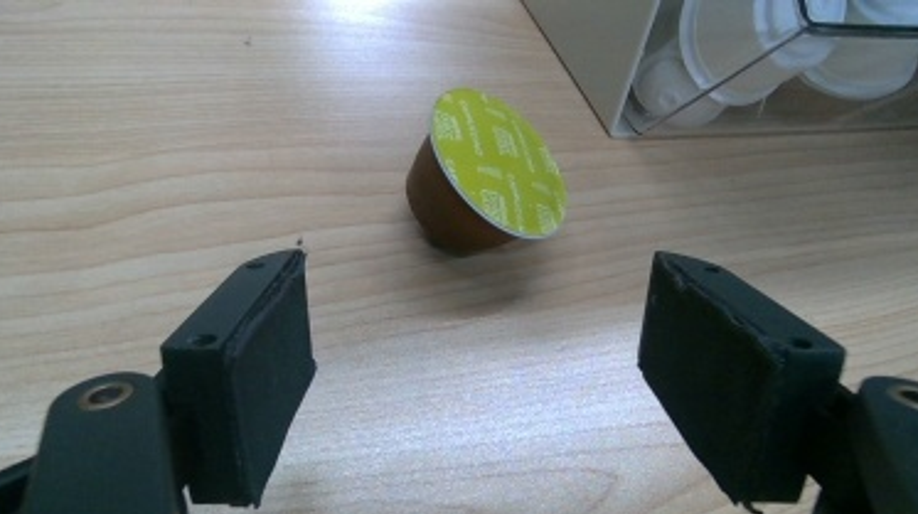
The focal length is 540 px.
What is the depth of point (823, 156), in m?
0.26
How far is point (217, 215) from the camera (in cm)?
17.5
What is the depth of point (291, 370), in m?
0.10
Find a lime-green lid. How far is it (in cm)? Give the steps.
Pixel: (490, 151)
Edge pixels: (436, 102), (558, 223)
Size in the image = √((558 - 436)² + (223 - 102)²) = 172 px
Physical size ≈ 5.2 cm
Distance = focal length × physical size / size in the image = 540 × 5.2 / 172 = 16.3 cm
